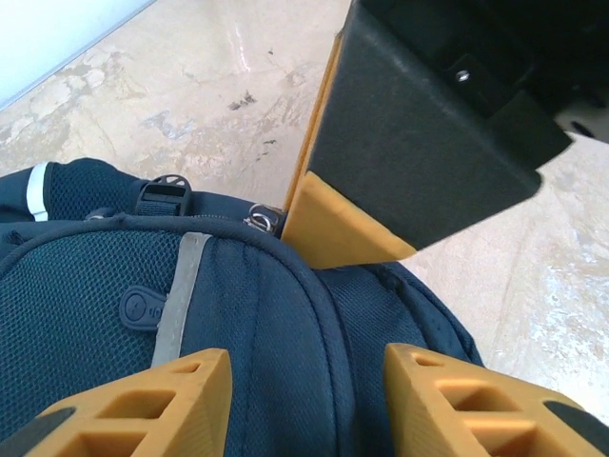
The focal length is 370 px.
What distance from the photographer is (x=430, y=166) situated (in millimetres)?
81

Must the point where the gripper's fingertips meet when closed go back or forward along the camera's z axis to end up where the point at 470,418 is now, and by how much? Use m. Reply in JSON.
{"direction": "back", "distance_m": 0.034}

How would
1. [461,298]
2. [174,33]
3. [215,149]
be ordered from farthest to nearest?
[174,33] > [215,149] > [461,298]

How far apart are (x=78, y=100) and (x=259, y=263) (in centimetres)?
43.3

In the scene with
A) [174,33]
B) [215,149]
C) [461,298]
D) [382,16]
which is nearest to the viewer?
[382,16]

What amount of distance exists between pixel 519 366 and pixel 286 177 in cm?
21.9

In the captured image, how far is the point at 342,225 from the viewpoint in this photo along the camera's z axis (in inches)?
3.66

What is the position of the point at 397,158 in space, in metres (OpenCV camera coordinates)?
(0.021, -0.015, 0.082)

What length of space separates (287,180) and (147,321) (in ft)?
0.748

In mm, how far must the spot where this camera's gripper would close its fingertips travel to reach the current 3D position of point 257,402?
18

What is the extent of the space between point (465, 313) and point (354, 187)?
191 mm

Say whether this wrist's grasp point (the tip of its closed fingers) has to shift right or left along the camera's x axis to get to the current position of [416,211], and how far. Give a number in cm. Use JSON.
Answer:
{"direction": "right", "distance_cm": 2.5}

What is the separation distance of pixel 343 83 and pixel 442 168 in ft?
0.092

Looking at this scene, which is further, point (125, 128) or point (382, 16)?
point (125, 128)

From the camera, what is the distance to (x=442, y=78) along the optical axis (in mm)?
74

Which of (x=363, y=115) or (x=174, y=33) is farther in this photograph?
(x=174, y=33)

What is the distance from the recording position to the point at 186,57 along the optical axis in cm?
46.4

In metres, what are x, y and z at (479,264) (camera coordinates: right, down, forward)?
(0.125, 0.025, 0.261)

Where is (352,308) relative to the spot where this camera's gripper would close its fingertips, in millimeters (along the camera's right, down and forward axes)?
(14, -9, 25)

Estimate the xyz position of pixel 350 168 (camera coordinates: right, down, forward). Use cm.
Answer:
(1.1, -1.4, 8.6)

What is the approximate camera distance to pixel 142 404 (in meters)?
0.073

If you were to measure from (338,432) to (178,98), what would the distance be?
406 millimetres

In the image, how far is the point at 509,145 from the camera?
7.3cm

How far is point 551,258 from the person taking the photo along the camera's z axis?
0.259m

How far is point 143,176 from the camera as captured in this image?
34.5 centimetres

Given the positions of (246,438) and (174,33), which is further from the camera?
(174,33)

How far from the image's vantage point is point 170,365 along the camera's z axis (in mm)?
81
